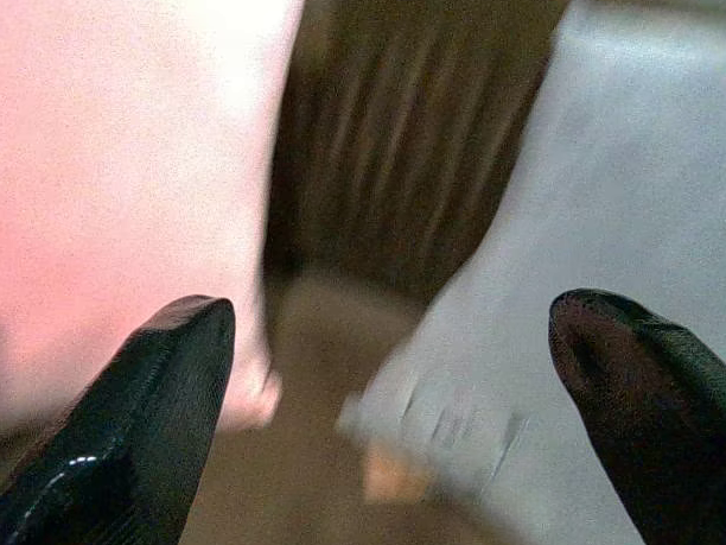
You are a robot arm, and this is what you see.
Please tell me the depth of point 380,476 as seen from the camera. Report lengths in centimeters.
41.5 centimeters

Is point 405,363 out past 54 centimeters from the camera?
no

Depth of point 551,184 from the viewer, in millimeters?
356 millimeters

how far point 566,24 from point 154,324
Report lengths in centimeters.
44.6 centimeters

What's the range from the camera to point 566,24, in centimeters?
40.8 centimeters

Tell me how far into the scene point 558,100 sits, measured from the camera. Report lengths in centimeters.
37.4 centimeters

